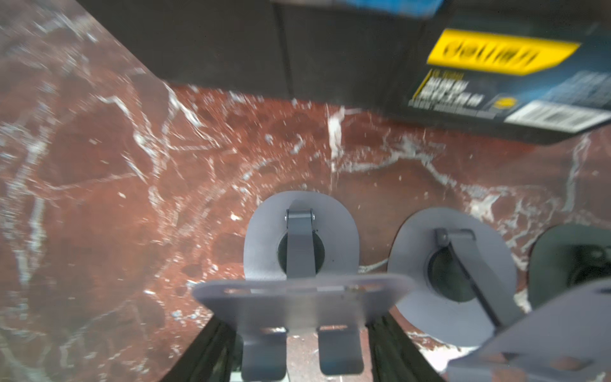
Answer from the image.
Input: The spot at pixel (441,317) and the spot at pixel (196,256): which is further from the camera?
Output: spot at pixel (196,256)
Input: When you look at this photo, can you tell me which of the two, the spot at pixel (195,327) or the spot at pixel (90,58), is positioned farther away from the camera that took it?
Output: spot at pixel (90,58)
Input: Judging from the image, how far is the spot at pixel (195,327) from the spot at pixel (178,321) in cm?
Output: 1.4
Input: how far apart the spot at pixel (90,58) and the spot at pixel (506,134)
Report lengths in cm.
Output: 37.5
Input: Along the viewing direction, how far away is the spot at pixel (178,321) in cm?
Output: 15.9
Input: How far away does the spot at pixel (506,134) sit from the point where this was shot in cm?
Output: 15.5
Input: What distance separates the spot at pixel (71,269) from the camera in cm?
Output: 17.3
